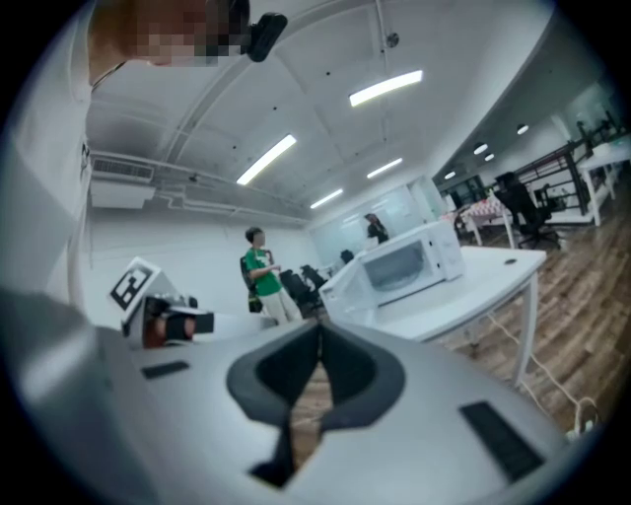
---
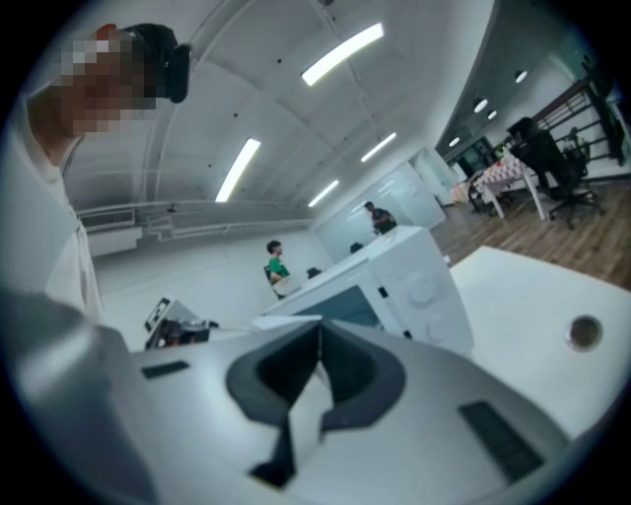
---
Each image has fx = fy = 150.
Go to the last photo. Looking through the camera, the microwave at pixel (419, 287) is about 0.18 meters away.
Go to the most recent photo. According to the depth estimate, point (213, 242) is 3.02 meters from the camera.
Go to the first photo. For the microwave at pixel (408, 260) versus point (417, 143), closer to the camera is the microwave at pixel (408, 260).
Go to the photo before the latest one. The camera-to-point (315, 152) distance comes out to 3.73 meters.
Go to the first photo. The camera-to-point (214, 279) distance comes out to 2.49 meters.
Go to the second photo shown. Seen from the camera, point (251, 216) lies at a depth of 3.91 meters.
